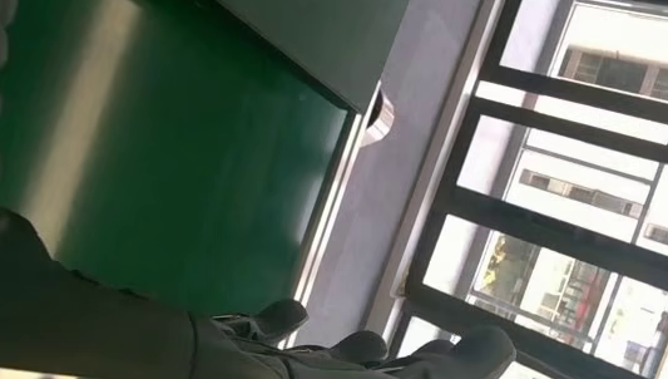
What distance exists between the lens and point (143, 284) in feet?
1.328

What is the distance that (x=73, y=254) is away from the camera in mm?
349

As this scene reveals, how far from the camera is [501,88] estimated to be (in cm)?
225.0

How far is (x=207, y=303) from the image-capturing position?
474mm

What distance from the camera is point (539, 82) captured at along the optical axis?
7.255ft
